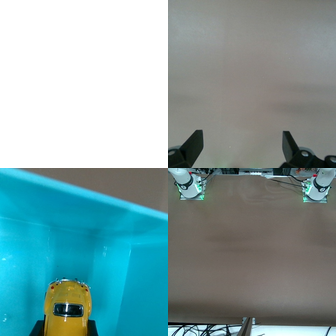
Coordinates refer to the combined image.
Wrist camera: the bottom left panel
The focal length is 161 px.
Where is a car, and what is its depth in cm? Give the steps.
Position in the image: (65, 312)
Edges: (44, 321), (87, 324)
Span in pixels = √((87 − 44)² + (324 − 321)²) = 43 px
True span ≈ 3.8 cm
Depth = focal length × true span ÷ span in pixels = 161 × 3.8 ÷ 43 = 14.2 cm
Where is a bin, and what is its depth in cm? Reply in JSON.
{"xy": [4, 271], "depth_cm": 17.3}
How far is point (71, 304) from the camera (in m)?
0.14
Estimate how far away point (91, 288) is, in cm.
20.6
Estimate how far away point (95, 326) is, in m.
0.15
